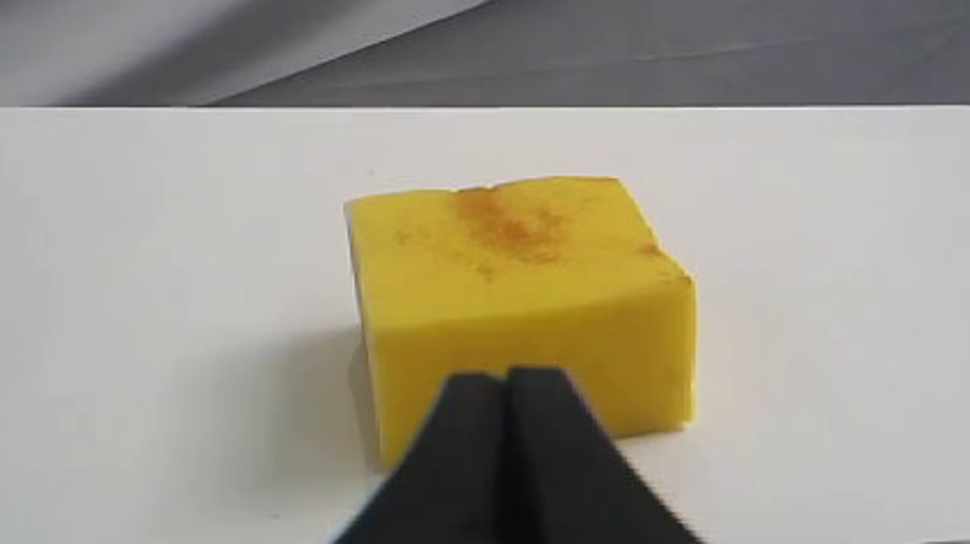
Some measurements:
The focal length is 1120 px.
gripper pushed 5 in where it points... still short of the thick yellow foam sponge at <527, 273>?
yes
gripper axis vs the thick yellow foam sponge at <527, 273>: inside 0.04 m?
no
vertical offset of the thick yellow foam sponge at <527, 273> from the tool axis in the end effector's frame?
down 3.3 in
